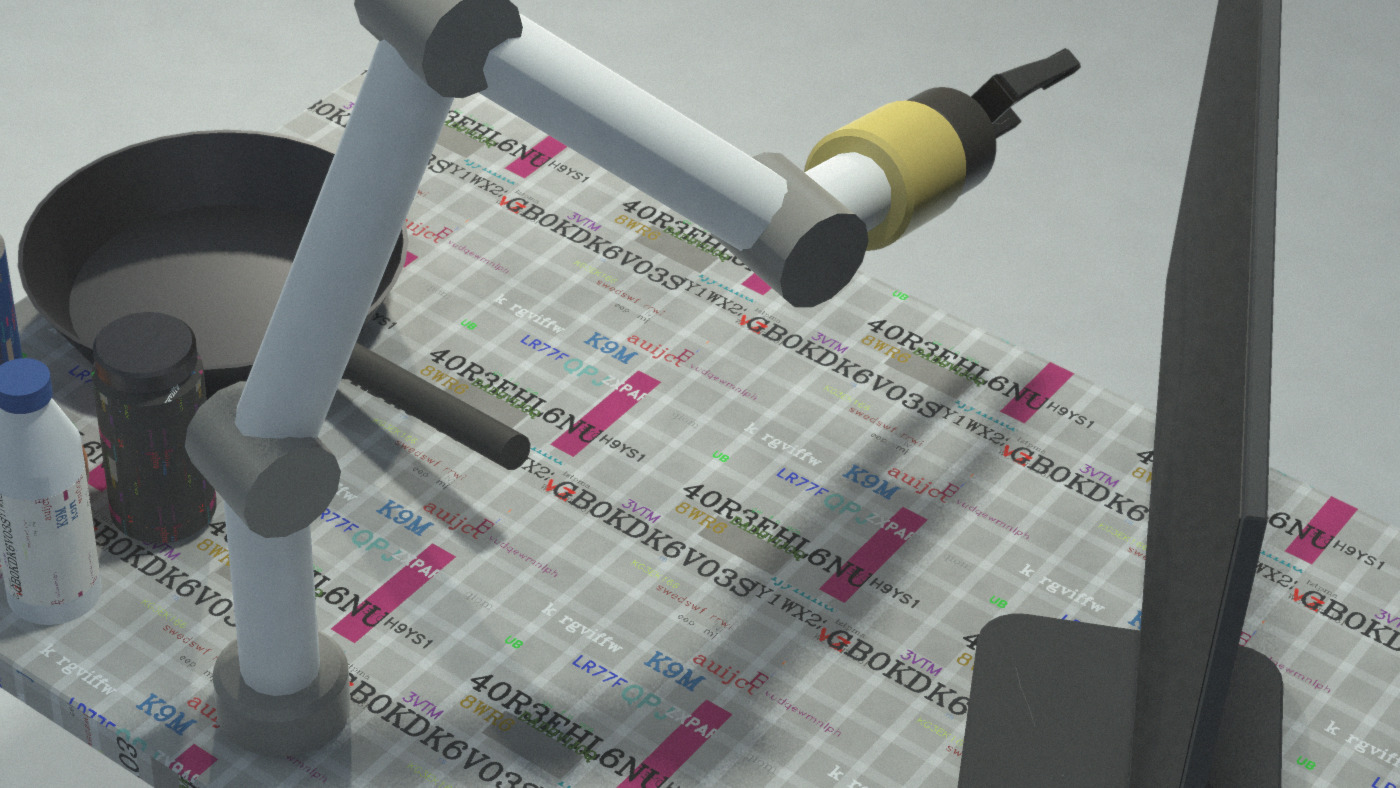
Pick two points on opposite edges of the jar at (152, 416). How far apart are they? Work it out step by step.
Actual size ≈ 13.6 cm
Endpoints: (140, 312), (168, 541)
Apparent size = sqrt((168 - 140)^2 + (541 - 312)^2) = 231 px
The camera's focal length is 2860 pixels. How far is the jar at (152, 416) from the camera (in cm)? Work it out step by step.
Depth = focal length * actual size / apparent size = 2860 * 13.6 / 231 = 168.4 cm
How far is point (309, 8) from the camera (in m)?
3.22
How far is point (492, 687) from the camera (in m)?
1.57
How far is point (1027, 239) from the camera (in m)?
2.95
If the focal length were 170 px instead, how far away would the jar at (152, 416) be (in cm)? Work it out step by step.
Depth = focal length * actual size / apparent size = 170 * 13.6 / 231 = 10.0 cm
